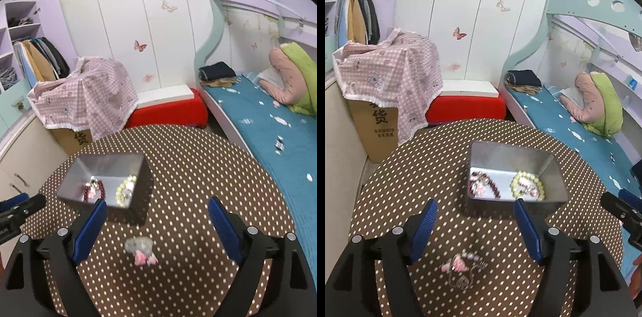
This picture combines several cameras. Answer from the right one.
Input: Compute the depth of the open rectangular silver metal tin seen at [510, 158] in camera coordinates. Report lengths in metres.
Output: Its depth is about 0.26m.
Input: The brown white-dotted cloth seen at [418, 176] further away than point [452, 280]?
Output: Yes.
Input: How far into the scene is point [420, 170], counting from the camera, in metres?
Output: It's about 0.26m away.
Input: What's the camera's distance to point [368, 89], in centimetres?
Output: 57cm from the camera.
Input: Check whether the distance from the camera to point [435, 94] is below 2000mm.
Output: Yes.
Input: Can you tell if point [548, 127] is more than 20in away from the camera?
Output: Yes.
